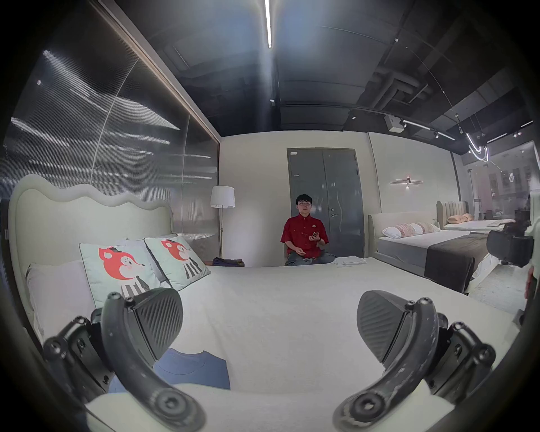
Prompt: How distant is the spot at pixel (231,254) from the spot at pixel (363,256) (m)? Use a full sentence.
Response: The direct distance between the spot at pixel (363,256) and the spot at pixel (231,254) works out to 2.58 meters.

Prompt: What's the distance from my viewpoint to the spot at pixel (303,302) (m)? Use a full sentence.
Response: From the lens, the spot at pixel (303,302) is about 0.68 meters away.

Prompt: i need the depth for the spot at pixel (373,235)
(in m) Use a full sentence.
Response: Relative to the camera, the spot at pixel (373,235) sits at a depth of 2.61 meters.

